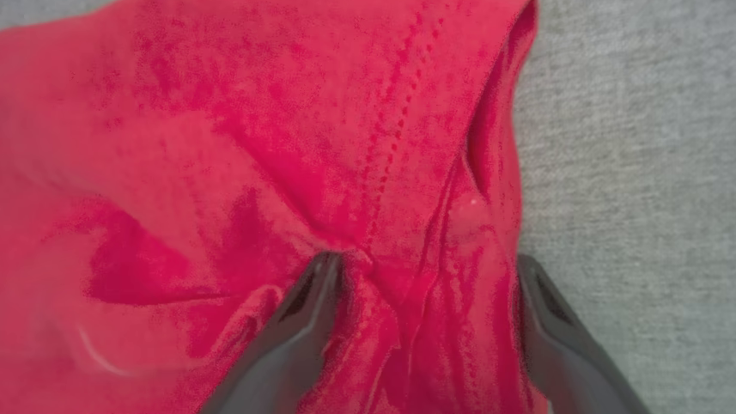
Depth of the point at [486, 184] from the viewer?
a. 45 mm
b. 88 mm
b.
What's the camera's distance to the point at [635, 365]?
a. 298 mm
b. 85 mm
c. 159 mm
b.
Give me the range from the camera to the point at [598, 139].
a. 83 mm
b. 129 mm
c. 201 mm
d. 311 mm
a.
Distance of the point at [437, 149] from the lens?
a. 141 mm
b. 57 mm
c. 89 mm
c.
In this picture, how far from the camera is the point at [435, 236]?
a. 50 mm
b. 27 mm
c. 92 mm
c.
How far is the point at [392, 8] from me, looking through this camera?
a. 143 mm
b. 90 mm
b.
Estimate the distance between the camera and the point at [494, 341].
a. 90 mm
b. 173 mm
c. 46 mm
a.
